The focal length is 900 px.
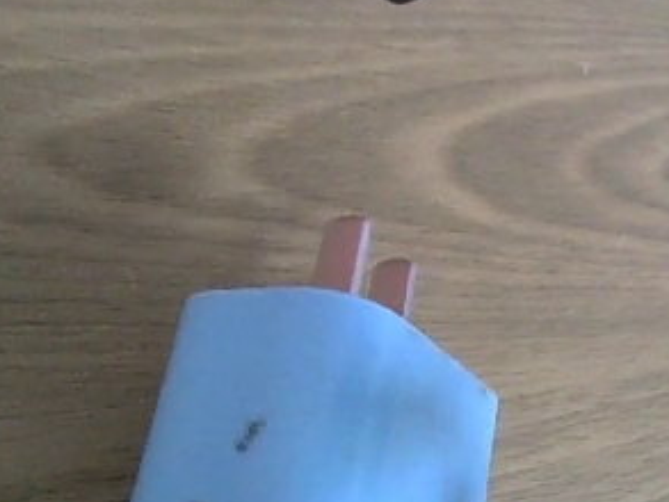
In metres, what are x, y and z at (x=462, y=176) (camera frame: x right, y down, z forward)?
(0.021, -0.012, 0.147)

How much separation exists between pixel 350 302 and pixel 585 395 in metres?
0.088

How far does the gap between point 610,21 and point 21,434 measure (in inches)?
5.19

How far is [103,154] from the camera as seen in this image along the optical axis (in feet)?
0.373

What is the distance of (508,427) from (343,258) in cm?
6.2

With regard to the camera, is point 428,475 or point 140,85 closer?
point 428,475

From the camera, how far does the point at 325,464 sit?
79mm

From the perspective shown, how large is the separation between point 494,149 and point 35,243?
7.8 cm

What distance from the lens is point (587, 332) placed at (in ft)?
0.523

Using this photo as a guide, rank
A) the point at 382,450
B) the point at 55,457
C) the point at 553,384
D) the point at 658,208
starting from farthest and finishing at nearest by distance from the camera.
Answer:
the point at 658,208 → the point at 553,384 → the point at 55,457 → the point at 382,450

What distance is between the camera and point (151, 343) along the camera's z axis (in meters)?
0.114

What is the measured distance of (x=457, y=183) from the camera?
5.76 inches

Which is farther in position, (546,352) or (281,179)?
(546,352)

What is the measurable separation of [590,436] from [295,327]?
92 mm

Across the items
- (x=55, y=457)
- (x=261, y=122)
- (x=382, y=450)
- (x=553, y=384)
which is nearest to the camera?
(x=382, y=450)

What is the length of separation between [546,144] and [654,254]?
0.034m

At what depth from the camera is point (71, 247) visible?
0.361 ft

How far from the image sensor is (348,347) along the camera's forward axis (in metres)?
0.082

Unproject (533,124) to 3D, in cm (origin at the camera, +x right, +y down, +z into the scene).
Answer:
(3.5, -2.2, 15.8)

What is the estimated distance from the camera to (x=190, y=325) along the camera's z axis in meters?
0.089

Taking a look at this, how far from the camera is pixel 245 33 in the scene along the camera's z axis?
0.418 ft

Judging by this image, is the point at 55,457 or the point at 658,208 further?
the point at 658,208

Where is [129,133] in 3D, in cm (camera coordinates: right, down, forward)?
(-2.6, -1.5, 11.6)
